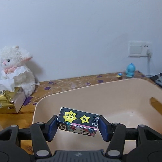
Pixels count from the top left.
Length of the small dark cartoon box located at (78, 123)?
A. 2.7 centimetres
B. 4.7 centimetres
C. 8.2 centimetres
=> B
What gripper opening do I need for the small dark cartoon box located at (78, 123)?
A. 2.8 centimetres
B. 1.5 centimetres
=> A
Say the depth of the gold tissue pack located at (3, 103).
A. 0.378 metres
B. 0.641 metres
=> A
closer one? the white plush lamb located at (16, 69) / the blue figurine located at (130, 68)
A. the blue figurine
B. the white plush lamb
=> B
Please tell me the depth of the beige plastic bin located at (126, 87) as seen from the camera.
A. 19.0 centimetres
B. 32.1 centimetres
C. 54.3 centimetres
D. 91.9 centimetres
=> B
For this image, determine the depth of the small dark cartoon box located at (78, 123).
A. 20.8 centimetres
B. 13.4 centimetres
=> B
